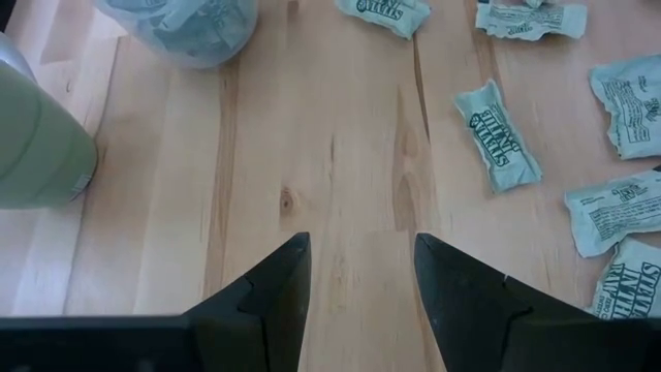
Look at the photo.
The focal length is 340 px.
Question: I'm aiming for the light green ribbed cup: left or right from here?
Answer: left

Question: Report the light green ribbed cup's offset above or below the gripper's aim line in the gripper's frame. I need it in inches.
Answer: up 0.6

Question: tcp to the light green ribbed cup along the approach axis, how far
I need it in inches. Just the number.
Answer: 3.5

